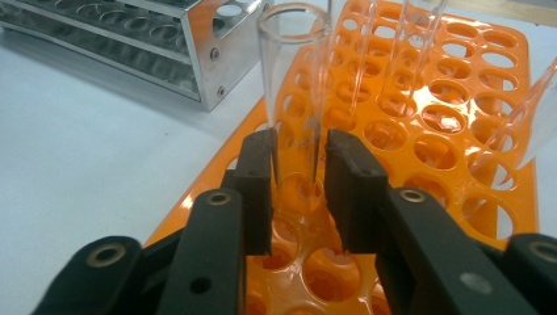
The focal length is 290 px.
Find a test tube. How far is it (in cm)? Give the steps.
Pixel: (400, 79)
Opposite edges: (392, 49), (424, 59)
Apparent span = sqrt((424 - 392)^2 + (59 - 49)^2) = 34 px
Physical span: about 1.9 cm
Depth = focal length * physical span / apparent span = 290 * 1.9 / 34 = 16.2 cm
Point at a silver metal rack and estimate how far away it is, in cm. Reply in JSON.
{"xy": [180, 42], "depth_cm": 17.9}
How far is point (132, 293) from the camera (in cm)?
5.3
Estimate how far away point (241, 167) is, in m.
0.079
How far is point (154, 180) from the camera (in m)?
0.173
